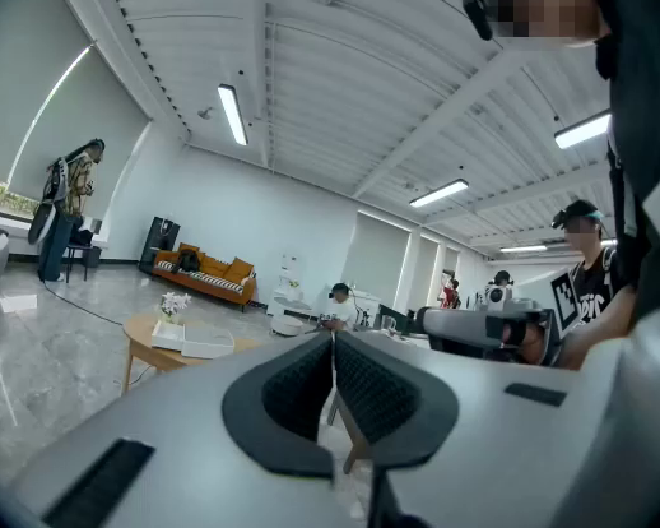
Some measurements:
nearer item, the spot at pixel (404, 89) vs the spot at pixel (458, 250) = spot at pixel (404, 89)
distance camera to the spot at pixel (413, 110) (feet) = 5.3
distance camera to the spot at pixel (207, 250) (feet) = 11.3
